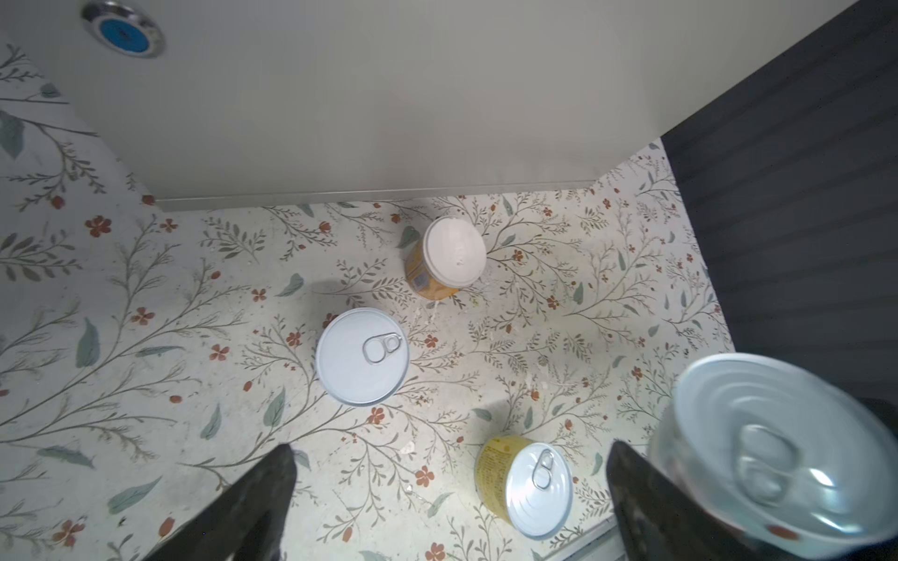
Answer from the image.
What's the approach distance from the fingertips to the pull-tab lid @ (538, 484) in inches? 4.7in.
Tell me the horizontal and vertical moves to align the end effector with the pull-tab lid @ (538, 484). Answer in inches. Right: 3.3in, then down: 7.9in.
